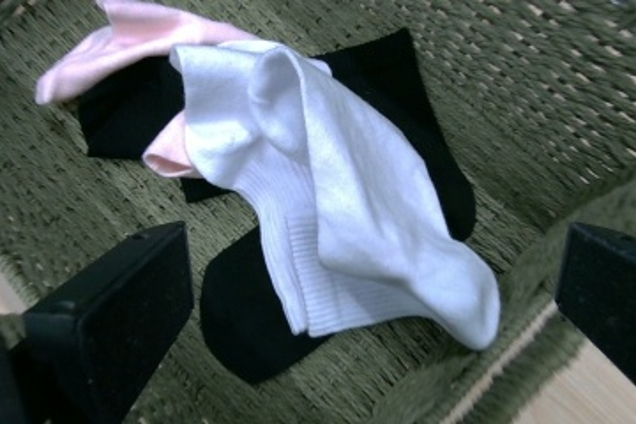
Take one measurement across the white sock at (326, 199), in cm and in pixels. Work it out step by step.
Physical size ≈ 10.0 cm
Edges: (262, 240), (410, 147)
Size in the image = √((410 - 262)² + (240 - 147)²) = 175 px
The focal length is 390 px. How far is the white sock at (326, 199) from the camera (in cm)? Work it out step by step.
Depth = focal length · physical size / size in the image = 390 · 10.0 / 175 = 22.3 cm
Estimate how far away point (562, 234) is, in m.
0.199
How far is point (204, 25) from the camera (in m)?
0.239
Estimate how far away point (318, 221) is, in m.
0.165
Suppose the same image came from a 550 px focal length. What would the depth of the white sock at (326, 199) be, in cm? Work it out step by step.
Depth = focal length · physical size / size in the image = 550 · 10.0 / 175 = 31.4 cm
